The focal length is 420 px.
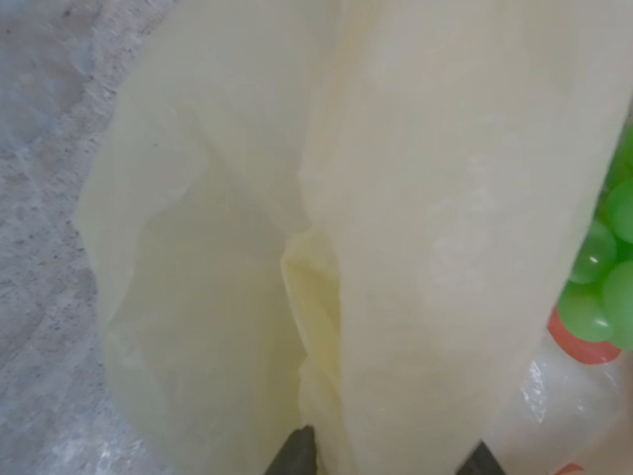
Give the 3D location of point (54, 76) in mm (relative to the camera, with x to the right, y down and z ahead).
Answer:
(-64, -38, 116)

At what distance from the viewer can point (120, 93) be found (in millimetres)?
118

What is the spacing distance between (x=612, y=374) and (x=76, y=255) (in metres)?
0.16

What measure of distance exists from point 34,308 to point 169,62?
2.59 inches

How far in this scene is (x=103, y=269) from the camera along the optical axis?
11.9 centimetres

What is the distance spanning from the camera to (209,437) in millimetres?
123

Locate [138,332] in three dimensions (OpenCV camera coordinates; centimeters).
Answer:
(-4.4, 2.2, 12.0)

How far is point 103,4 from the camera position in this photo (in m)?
0.12

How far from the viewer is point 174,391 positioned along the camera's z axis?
0.400ft

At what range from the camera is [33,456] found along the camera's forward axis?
0.12m

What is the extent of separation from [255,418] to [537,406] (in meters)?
0.09

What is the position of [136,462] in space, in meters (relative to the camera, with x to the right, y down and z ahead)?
(-0.044, 0.053, 0.124)

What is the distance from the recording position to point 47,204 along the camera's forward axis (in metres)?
0.12

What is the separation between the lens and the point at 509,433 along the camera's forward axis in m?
0.13

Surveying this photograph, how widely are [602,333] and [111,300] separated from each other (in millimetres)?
132

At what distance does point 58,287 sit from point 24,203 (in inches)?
0.82

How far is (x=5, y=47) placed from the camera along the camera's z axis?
0.12 meters
